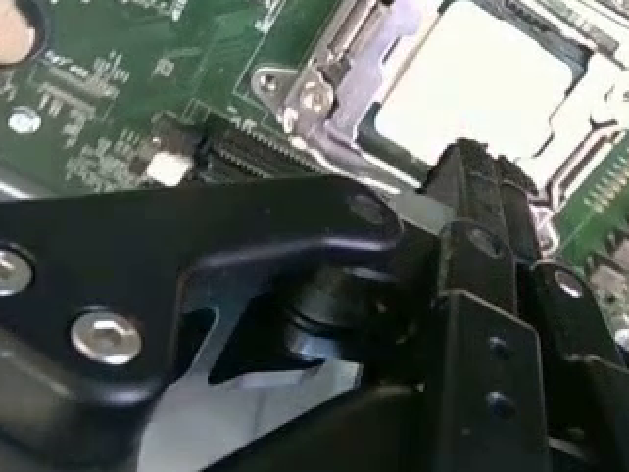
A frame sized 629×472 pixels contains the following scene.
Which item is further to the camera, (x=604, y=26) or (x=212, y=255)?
(x=604, y=26)

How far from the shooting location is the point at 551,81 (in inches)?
7.79

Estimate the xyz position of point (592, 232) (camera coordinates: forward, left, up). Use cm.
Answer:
(22.8, -8.4, 0.1)

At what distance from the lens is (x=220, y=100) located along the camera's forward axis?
0.22 m

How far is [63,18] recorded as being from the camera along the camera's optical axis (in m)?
0.21

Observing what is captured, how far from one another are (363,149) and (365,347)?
0.11 meters

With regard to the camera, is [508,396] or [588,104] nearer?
[508,396]

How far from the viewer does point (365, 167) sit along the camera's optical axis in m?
0.22

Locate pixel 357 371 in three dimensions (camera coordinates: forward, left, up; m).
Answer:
(0.112, -0.006, -0.019)

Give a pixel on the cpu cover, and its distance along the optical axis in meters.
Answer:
(373, 4), 0.195 meters

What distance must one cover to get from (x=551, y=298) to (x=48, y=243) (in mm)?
70

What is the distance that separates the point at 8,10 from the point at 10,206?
0.14 metres

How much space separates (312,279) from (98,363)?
0.04 m

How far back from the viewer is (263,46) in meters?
0.21

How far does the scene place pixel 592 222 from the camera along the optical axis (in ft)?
0.74

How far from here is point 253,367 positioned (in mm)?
106

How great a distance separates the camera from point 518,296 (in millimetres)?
118

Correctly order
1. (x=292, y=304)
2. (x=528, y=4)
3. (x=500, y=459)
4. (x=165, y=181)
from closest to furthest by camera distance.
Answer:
(x=500, y=459) < (x=292, y=304) < (x=528, y=4) < (x=165, y=181)
